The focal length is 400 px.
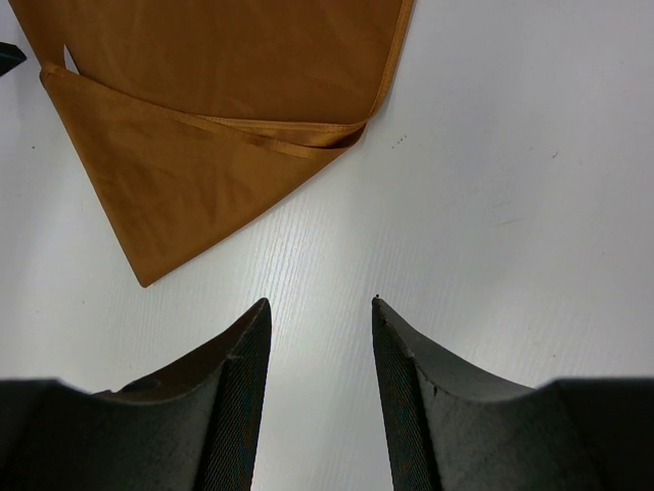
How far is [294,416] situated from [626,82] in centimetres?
34.0

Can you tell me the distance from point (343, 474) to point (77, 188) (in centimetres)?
35.8

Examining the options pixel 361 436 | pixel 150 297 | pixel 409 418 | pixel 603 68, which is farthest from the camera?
pixel 150 297

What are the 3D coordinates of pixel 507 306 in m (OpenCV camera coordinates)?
(0.129, 0.042, 0.281)

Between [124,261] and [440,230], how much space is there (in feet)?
0.94

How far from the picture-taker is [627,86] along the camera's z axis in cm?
25.0

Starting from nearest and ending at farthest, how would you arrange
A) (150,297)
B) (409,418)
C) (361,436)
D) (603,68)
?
1. (409,418)
2. (603,68)
3. (361,436)
4. (150,297)

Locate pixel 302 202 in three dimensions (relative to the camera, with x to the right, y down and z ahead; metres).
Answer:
(-0.018, -0.035, 0.318)

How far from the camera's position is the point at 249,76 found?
0.32m

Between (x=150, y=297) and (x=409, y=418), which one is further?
(x=150, y=297)

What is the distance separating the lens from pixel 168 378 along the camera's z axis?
0.07m

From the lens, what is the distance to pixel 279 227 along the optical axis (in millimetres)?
325

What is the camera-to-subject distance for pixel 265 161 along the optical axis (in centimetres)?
32.2

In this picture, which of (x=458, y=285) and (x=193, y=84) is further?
(x=193, y=84)

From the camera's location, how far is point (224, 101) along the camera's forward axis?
0.33 m

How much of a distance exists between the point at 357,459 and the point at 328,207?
8.10 inches

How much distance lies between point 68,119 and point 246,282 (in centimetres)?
23.3

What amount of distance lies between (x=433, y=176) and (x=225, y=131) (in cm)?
17.2

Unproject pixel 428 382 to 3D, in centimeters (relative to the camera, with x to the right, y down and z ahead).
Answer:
(1.9, 2.5, 7.2)

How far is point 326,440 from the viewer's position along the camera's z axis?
0.33 m

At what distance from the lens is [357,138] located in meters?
0.30

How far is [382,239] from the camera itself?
0.991 ft

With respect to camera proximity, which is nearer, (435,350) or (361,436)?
(435,350)
